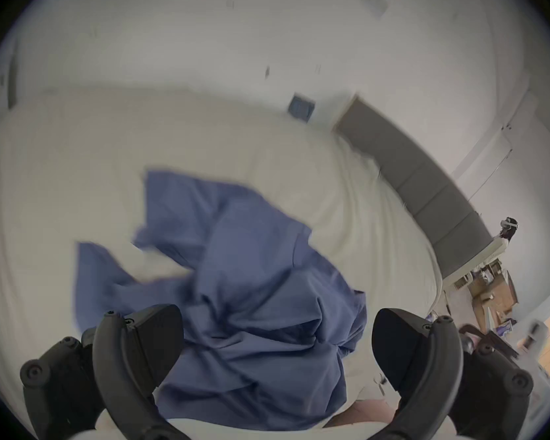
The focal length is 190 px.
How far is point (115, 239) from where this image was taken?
202 mm

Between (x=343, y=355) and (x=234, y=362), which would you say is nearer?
(x=234, y=362)

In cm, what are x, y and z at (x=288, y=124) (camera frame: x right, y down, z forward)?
(5.9, -45.3, 81.3)

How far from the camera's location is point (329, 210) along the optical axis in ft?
1.598

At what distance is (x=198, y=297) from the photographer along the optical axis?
20.4cm

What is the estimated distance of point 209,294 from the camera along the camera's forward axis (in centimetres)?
21.2

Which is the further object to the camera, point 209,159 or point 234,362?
point 209,159

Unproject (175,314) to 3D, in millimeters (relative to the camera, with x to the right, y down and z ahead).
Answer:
(-52, 48, 80)

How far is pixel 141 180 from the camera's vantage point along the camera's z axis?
0.276 metres

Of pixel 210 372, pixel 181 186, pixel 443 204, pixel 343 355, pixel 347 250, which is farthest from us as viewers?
pixel 443 204

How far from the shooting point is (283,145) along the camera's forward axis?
24.34 inches

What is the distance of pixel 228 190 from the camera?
1.153 ft

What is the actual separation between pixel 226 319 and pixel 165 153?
347 millimetres

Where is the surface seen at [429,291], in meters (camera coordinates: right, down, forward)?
(0.555, 0.257, 0.487)

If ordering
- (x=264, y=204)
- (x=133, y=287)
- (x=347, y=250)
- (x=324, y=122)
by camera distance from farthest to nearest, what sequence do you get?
(x=324, y=122), (x=347, y=250), (x=264, y=204), (x=133, y=287)

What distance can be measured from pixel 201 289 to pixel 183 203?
0.152 metres

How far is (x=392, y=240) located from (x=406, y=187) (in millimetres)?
391

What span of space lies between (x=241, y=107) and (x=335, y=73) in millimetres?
695

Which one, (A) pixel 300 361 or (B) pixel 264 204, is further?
(B) pixel 264 204

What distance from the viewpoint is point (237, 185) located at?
0.366 meters

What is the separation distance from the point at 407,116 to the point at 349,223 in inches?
66.84

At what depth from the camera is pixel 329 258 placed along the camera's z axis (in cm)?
37.9

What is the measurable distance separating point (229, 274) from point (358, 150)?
1.042m
